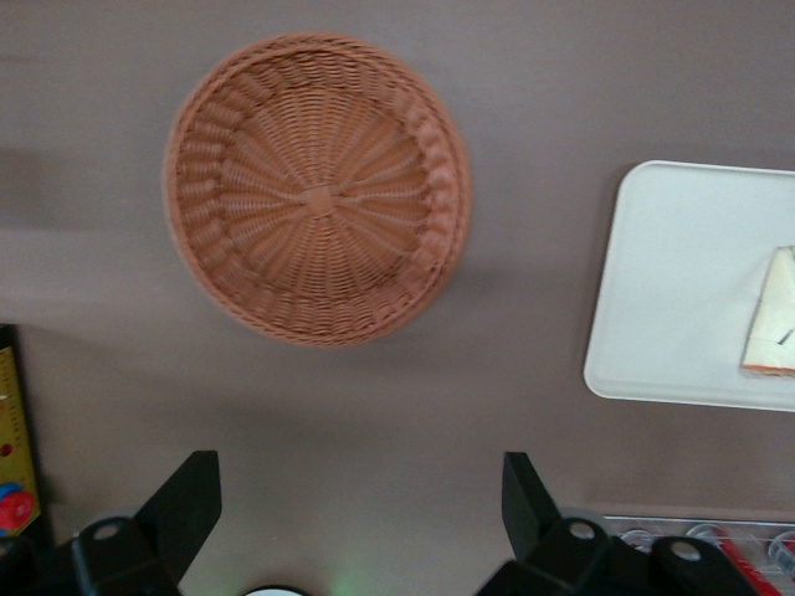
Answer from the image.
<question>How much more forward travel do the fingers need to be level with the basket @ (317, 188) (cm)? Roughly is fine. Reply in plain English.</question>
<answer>Looking down the gripper's axis, the fingertips are behind the basket @ (317, 188) by 35 cm.</answer>
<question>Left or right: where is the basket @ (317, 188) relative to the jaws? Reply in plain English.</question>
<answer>With respect to the fingers, the basket @ (317, 188) is located on the left.</answer>
